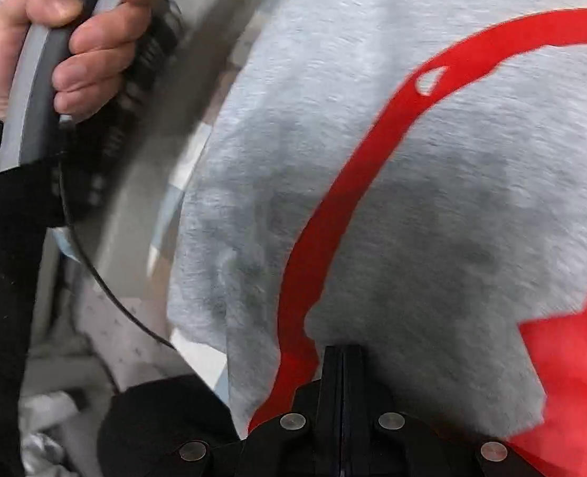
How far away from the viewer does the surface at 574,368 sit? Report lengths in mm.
57
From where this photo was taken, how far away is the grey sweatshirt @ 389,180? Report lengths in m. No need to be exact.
0.11
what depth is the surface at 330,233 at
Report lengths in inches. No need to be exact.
5
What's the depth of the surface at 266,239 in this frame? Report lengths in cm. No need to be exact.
14
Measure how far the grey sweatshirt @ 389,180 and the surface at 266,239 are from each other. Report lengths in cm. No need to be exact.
6
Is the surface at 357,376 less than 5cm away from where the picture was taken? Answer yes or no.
no
